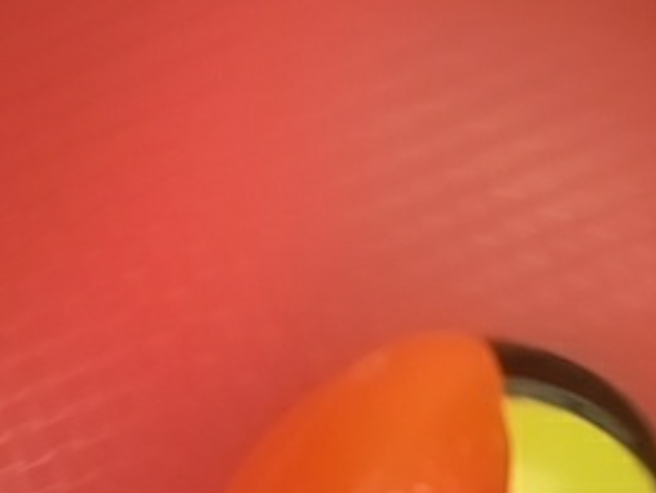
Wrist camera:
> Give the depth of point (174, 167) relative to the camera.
I'd say 8 inches.
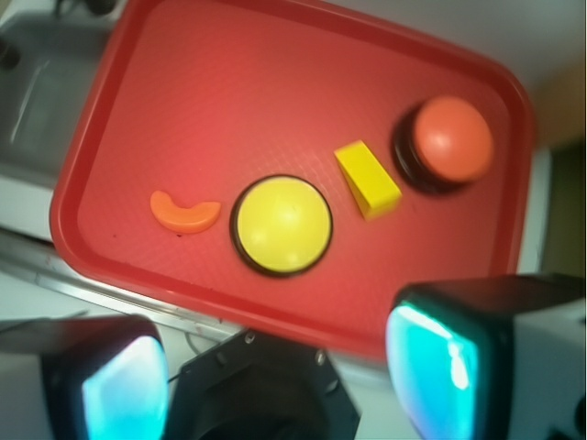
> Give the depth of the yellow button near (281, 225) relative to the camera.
I'd say 9 inches.
